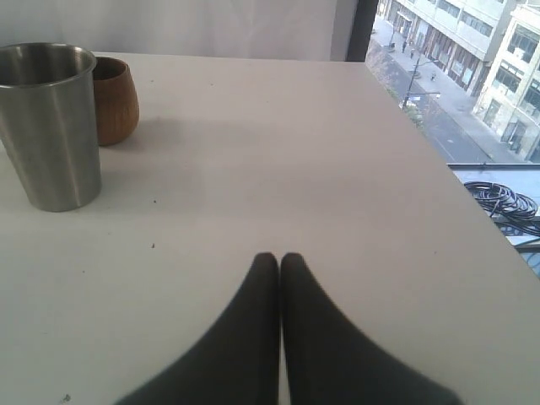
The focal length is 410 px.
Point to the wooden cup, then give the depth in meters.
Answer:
(116,99), 0.452 meters

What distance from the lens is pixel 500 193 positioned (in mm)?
1188

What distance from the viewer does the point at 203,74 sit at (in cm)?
70.3

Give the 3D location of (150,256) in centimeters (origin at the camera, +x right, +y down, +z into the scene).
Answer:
(-10.1, 6.2, 35.6)

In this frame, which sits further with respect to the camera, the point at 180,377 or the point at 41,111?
the point at 41,111

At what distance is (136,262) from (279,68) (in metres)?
0.521

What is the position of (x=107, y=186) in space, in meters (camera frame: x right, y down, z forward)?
(-0.165, 0.003, 0.427)

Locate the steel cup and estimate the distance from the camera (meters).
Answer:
[51, 126], 0.333 meters

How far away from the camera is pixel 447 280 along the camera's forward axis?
36.7cm

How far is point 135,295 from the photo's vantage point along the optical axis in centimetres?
32.1

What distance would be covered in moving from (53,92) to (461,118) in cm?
164.1

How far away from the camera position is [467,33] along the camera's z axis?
175.7 cm

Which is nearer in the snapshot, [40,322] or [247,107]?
[40,322]

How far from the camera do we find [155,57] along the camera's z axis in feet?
2.450

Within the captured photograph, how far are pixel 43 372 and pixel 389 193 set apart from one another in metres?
0.361

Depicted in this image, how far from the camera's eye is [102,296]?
318mm

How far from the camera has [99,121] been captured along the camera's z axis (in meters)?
0.452

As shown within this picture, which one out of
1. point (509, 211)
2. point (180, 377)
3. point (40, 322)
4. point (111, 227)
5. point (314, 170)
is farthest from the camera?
point (509, 211)

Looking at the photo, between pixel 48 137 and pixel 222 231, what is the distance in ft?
0.542
